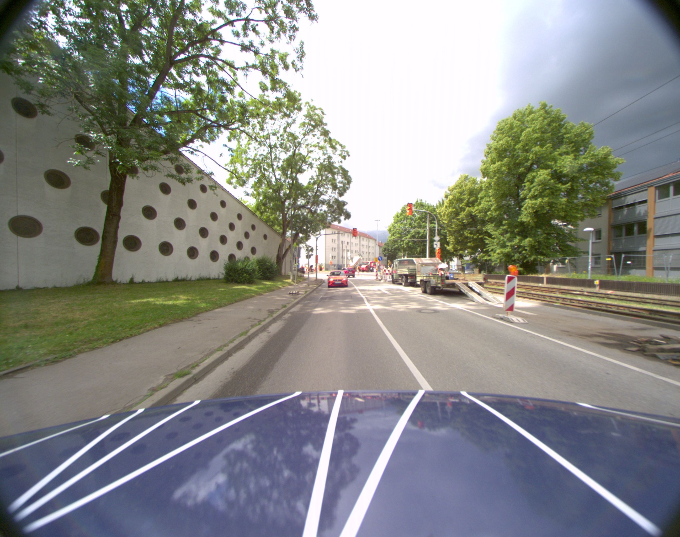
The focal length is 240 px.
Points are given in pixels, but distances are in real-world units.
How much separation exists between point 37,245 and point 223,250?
1076 cm

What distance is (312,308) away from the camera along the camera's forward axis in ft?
34.2

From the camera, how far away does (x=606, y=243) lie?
23.8 meters

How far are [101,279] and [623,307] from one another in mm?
23174

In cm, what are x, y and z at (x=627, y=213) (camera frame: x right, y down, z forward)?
(2560, -520, 2136)

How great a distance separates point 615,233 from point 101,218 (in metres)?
40.5

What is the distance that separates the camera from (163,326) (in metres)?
6.24

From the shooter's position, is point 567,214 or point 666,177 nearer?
point 666,177

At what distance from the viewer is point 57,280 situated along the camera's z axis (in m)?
11.6

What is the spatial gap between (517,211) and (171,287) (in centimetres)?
3147

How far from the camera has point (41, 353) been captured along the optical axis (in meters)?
4.11

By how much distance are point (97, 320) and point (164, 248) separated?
1177cm

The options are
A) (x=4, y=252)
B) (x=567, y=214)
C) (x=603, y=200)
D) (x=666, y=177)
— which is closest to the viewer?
(x=4, y=252)

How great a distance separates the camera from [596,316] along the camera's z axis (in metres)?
7.09

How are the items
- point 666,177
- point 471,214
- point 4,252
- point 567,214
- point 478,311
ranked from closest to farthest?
1. point 478,311
2. point 4,252
3. point 666,177
4. point 567,214
5. point 471,214

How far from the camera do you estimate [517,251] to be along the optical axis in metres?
24.8

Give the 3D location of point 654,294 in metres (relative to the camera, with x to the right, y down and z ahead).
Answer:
(15.12, 1.12, 11.55)

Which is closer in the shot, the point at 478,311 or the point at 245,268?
the point at 478,311

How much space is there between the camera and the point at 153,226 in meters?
15.6

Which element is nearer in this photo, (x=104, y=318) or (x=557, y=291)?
(x=104, y=318)

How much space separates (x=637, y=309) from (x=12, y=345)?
18.3 metres

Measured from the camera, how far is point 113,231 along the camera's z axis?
11860 millimetres

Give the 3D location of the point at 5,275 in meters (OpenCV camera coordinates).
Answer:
(-14.18, 0.18, 10.09)
